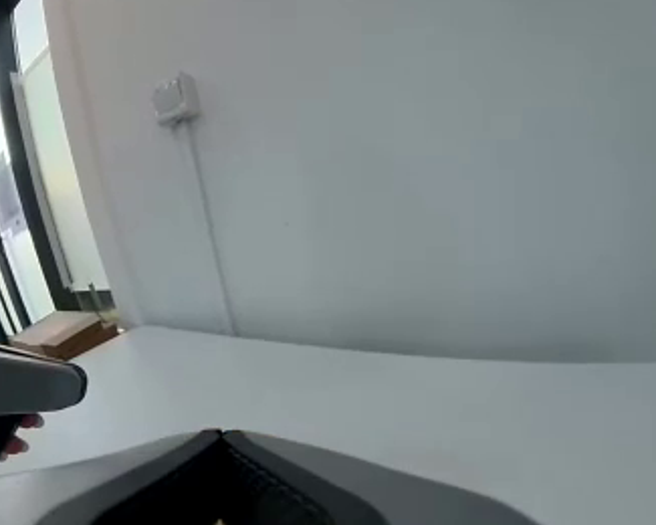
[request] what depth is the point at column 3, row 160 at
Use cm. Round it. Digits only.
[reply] 110
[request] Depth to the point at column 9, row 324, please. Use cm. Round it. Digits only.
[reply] 164
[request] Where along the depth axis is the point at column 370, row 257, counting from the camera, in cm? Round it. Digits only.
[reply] 53
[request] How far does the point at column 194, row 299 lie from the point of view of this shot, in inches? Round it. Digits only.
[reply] 25
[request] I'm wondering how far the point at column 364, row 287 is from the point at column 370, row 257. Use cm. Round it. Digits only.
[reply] 5
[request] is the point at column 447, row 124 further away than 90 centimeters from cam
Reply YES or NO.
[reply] NO
